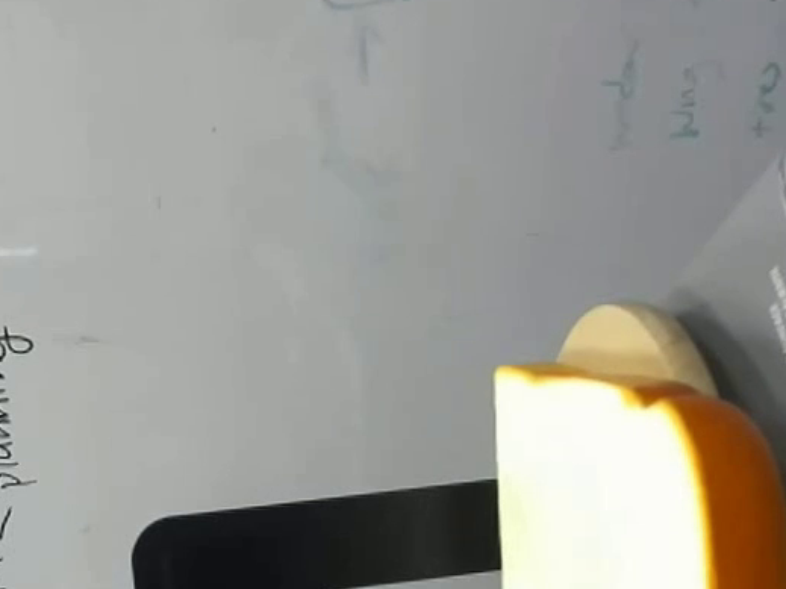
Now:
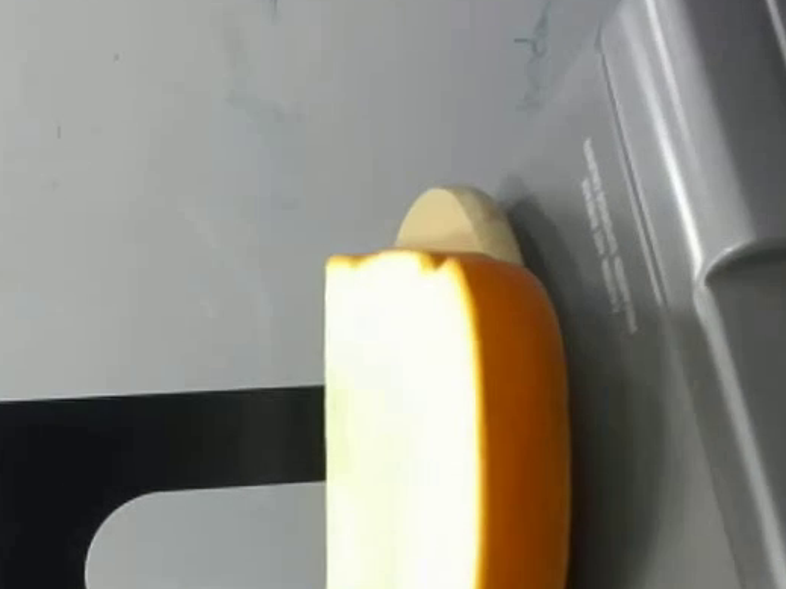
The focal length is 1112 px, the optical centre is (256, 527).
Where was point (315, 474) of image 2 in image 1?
[487, 566]
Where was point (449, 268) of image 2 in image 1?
[661, 408]
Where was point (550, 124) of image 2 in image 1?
[729, 247]
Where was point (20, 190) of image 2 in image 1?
[122, 261]
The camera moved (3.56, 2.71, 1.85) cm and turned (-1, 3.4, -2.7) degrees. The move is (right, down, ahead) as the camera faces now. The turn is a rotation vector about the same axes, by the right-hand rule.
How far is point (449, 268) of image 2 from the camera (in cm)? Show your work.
Same point in image 1: (661, 408)
Lens distortion: small
Corrected for the turn = (661, 408) rotated by (1, -3.4, 2.7) degrees = (594, 408)
Shift in x = 594 - 449 = 145 px
Pixels from centre = 594 - 256 = 338 px
Depth = (focal length * move right - pixels from centre * move ahead) / shift = (1112 * 3.56 - 338 * 1.85) / 145 = (3958.72 - 625.3) / 145 = 3333.42 / 145 = 23.0 cm
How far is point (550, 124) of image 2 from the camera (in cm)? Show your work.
Same point in image 1: (729, 247)
Lens distortion: small
Corrected for the turn = (729, 247) rotated by (1, -3.4, 2.7) degrees = (668, 254)
Shift in y = 254 - 124 = 130 px
Pixels from centre = 254 - 527 = -273 px
Depth = (focal length * move down - pixels from centre * move ahead) / shift = (1112 * 2.71 - (-273) * 1.85) / 130 = (3013.52 - (-505.05)) / 130 = 3518.57 / 130 = 27.1 cm
